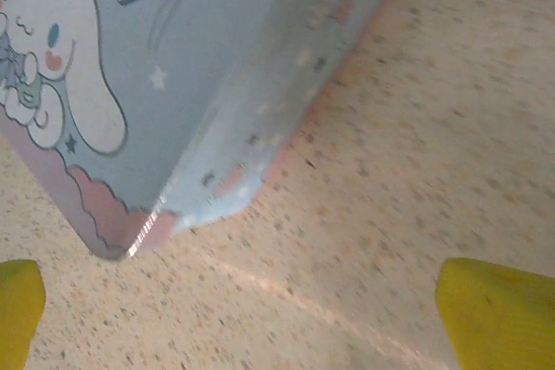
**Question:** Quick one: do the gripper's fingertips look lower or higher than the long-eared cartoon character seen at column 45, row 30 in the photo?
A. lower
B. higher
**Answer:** A

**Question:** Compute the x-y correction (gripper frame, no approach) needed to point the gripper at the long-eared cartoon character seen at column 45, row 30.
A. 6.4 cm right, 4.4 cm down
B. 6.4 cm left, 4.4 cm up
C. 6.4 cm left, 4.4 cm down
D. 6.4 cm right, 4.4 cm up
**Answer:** B

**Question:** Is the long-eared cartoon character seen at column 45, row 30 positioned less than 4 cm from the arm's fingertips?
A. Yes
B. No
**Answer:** B

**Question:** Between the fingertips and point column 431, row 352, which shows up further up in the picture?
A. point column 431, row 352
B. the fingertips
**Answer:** B

